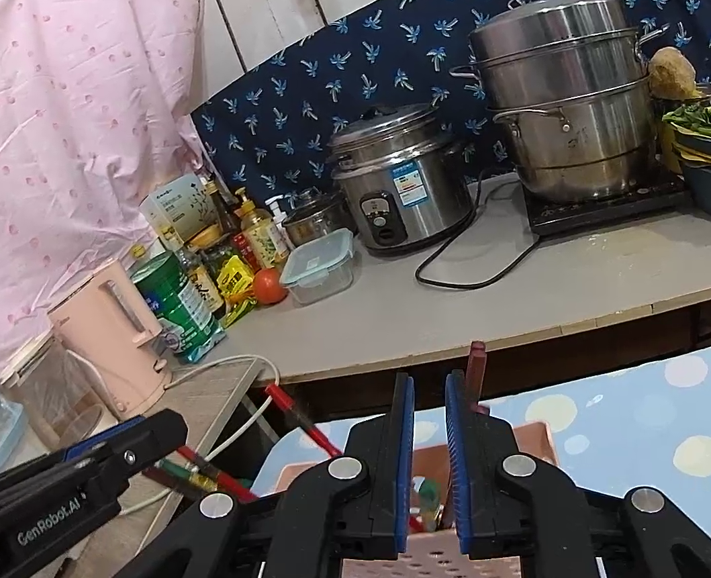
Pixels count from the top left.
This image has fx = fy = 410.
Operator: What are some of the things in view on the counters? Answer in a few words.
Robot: Rice cooker, steamer pot, kettle, bottles, container
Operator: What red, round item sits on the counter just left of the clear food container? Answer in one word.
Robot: Tomato
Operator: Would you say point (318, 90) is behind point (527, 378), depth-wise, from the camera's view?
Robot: Yep.
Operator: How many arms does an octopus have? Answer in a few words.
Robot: Eight arms
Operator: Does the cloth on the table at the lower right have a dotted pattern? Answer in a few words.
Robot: Yes, it has dots
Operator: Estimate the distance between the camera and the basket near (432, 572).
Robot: 8.3 inches.
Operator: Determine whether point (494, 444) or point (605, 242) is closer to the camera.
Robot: Point (494, 444).
